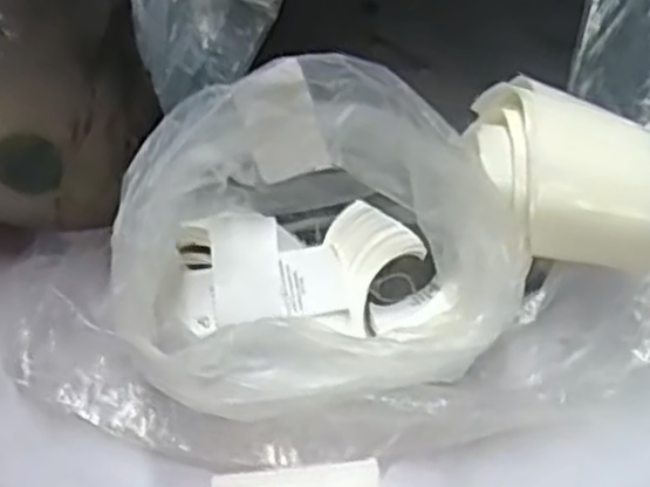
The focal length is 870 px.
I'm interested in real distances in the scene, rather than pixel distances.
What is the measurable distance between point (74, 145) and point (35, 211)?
4.0 centimetres

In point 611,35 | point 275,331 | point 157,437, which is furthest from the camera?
point 611,35

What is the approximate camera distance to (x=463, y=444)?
0.394 metres

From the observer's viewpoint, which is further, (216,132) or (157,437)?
(157,437)

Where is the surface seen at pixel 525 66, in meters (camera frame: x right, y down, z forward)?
(0.096, -0.084, 0.425)

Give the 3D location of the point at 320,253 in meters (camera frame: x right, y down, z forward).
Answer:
(-0.002, 0.005, 0.389)

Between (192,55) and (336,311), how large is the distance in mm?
152

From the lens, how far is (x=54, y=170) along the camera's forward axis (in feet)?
1.215

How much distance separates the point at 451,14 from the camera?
42.9 cm

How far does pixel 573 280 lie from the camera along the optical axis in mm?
411

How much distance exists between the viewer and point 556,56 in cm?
42.5

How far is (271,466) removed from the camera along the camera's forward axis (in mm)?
382

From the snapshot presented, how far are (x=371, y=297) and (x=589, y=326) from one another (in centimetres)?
10.4

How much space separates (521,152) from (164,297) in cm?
17.3

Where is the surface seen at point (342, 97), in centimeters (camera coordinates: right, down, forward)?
(0.7, -5.8, 35.6)

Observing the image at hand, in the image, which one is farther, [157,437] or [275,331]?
[157,437]

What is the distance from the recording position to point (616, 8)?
426 millimetres

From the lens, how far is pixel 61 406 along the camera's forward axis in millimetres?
391

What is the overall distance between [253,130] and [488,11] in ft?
0.481

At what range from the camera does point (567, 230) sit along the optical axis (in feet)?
1.206

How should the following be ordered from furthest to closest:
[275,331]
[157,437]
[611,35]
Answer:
[611,35], [157,437], [275,331]

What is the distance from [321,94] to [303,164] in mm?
32
